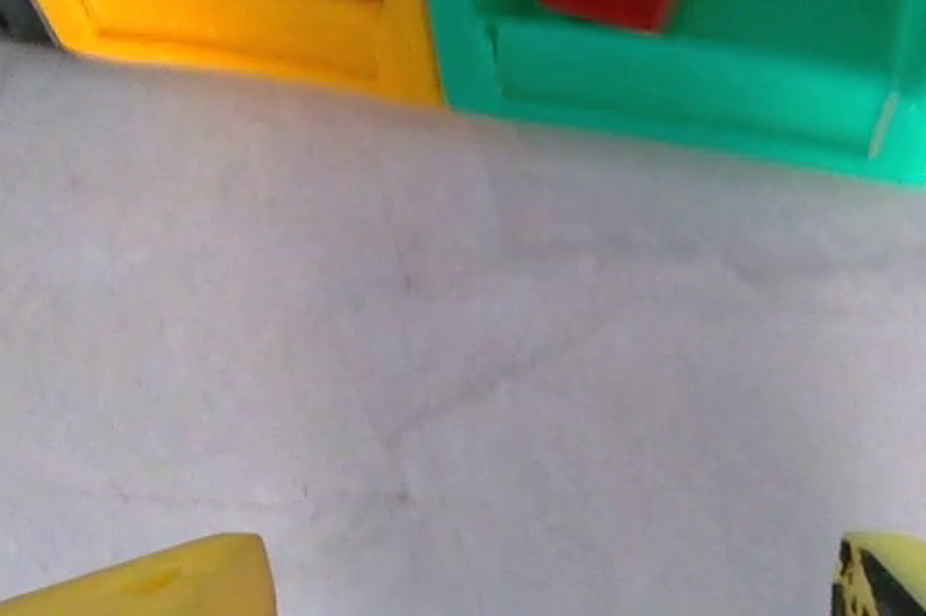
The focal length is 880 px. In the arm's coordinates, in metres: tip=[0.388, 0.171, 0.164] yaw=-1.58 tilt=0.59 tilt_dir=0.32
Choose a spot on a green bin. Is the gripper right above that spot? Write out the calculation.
Green bin: at (726, 92)
Going straight down, the gripper lands at: (665, 429)
Error right in the picture ≈ 0.020 m
Error up in the picture ≈ 0.080 m
Picture right, in the arm's axes = (cos(yaw), sin(yaw)) = (cos(-1.58), sin(-1.58)) = (-0.009, -1.000)
Picture up, in the arm's axes = (-sin(yaw), cos(yaw)) = (1.000, -0.009)
Move = error right × picture right + error up × picture up = 0.020 × (-0.009, -1.000) + 0.080 × (1.000, -0.009) = (0.080, -0.021) m
New position = tip + move = (0.388, 0.171) + (0.080, -0.021) = (0.468, 0.150) m
Distance to move = √(0.080² + (-0.021)²) = 0.083 m
Lined up (within 0.02 m)? 0.083 ≥ 0.02, so no
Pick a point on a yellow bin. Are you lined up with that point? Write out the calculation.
Yellow bin: at (214, 25)
Going straight down, the gripper lands at: (665, 429)
Error right in the picture ≈ -0.114 m
Error up in the picture ≈ 0.109 m
Picture right, in the arm's axes = (cos(yaw), sin(yaw)) = (cos(-1.58), sin(-1.58)) = (-0.009, -1.000)
Picture up, in the arm's axes = (-sin(yaw), cos(yaw)) = (1.000, -0.009)
Move = error right × picture right + error up × picture up = -0.114 × (-0.009, -1.000) + 0.109 × (1.000, -0.009) = (0.110, 0.113) m
New position = tip + move = (0.388, 0.171) + (0.110, 0.113) = (0.498, 0.284) m
Distance to move = √(0.110² + 0.113²) = 0.158 m
Lined up (within 0.02 m)? 0.158 ≥ 0.02, so no
